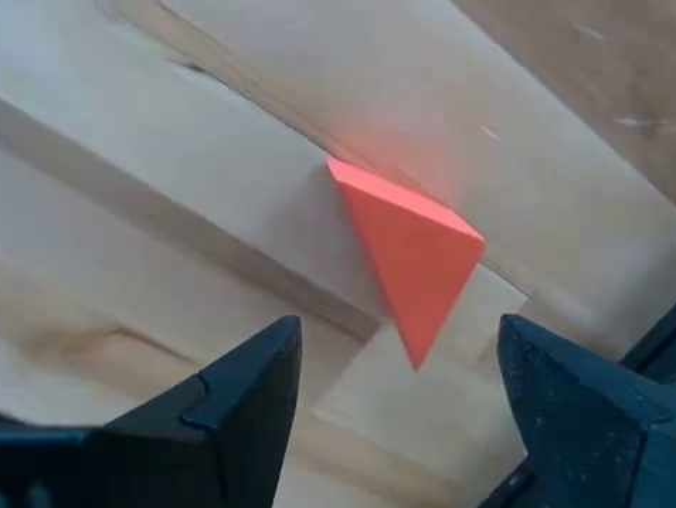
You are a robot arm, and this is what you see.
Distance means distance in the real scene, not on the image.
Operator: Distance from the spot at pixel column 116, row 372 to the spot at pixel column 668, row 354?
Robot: 19.2 centimetres
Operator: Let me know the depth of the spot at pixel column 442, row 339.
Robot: 16.1 centimetres
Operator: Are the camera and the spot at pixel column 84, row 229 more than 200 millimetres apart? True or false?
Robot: false
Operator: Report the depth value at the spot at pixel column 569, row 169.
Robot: 14.1 centimetres
